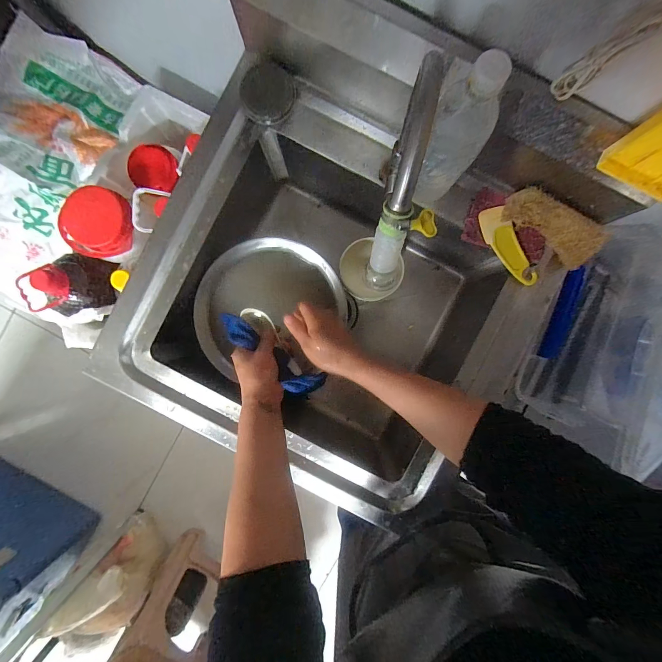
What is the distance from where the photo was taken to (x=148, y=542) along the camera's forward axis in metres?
1.195

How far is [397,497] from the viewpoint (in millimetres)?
513

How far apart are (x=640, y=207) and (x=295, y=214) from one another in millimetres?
567

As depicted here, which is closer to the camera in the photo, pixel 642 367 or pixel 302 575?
pixel 302 575

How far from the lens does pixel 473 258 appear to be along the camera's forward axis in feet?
2.096

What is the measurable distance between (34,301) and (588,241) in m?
1.053

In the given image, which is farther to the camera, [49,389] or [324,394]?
[49,389]

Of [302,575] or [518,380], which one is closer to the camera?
[302,575]

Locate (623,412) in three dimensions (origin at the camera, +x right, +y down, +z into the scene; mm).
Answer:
(433, 120, 480)

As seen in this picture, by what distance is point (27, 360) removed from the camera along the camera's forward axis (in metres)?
1.353

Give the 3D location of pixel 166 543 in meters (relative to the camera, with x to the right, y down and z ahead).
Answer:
(-0.628, 0.812, 1.238)

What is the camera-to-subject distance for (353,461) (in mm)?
692

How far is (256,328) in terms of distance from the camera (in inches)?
19.92

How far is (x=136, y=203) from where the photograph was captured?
0.705m

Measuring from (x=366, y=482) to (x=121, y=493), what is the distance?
126.2cm

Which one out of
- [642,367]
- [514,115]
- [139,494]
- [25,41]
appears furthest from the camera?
[139,494]

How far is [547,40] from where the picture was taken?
13.44 inches

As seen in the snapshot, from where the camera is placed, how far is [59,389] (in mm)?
1368

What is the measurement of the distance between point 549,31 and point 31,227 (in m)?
1.251

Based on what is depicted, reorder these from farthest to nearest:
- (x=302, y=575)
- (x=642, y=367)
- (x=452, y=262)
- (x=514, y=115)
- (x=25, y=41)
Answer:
(x=25, y=41) → (x=452, y=262) → (x=642, y=367) → (x=514, y=115) → (x=302, y=575)

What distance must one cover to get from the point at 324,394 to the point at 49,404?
1350mm

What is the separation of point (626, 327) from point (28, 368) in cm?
191.4

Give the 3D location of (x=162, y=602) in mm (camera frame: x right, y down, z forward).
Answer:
(-532, 857, 1023)
